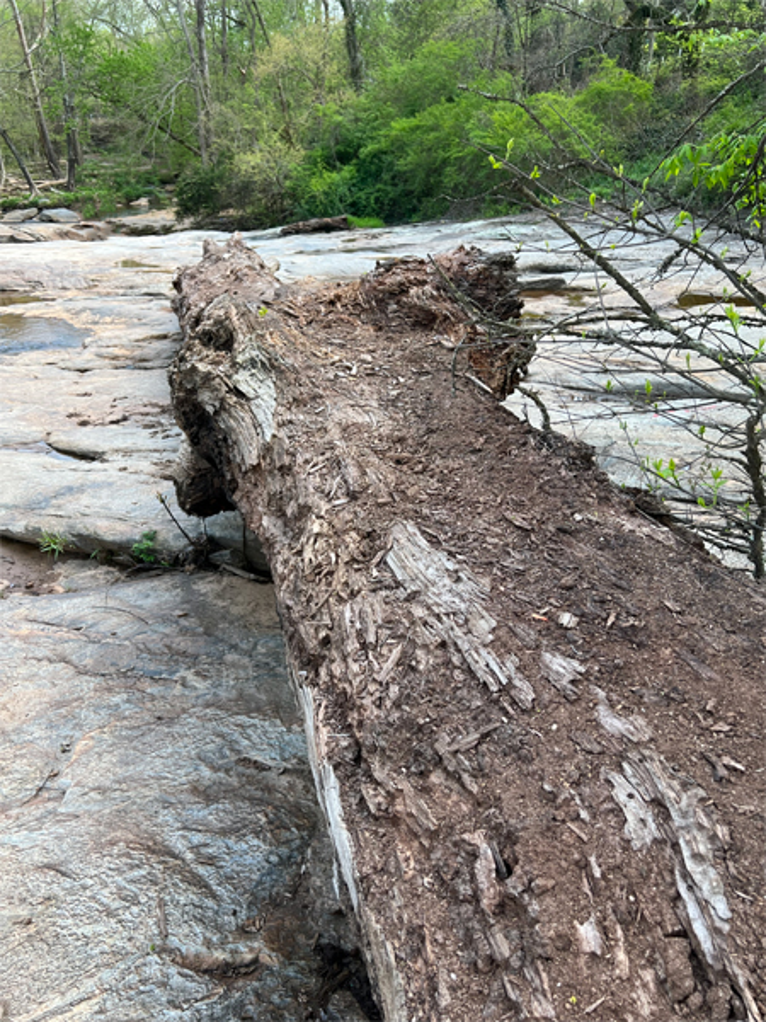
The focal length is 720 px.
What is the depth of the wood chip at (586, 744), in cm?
144.7
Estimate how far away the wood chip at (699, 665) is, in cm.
161.0
